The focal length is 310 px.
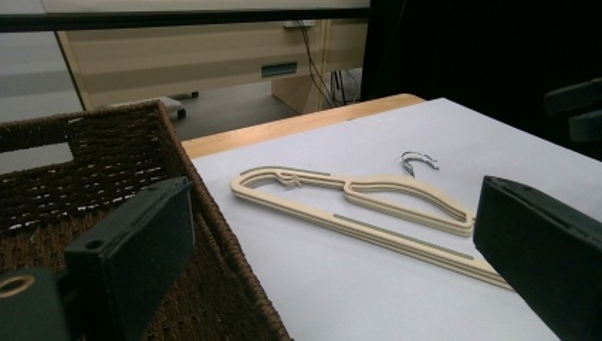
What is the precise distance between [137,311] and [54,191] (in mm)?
335

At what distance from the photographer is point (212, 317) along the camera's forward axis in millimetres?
254

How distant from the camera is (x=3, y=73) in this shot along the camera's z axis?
3.416ft

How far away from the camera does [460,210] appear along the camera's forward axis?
14.88 inches

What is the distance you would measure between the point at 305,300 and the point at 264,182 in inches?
7.13

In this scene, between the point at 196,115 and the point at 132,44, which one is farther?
the point at 196,115

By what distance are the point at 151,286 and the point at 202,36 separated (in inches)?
58.48

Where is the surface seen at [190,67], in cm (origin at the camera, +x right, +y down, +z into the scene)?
(-50.5, -47.0, 140.3)

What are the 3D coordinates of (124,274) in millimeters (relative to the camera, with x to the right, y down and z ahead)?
(-36, 21, 62)

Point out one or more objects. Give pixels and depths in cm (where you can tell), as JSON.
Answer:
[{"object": "hanger", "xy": [396, 188]}, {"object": "basket", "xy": [107, 155], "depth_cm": 33.0}]

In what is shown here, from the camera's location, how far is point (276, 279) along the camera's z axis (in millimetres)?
295

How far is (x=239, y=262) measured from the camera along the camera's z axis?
15.8 cm

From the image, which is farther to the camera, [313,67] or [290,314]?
[313,67]

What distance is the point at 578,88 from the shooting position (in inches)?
12.75

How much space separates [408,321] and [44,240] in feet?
1.180

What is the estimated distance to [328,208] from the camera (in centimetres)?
38.5

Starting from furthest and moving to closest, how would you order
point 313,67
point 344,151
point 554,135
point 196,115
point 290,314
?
point 196,115 > point 313,67 > point 554,135 > point 344,151 > point 290,314

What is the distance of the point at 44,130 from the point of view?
289 mm
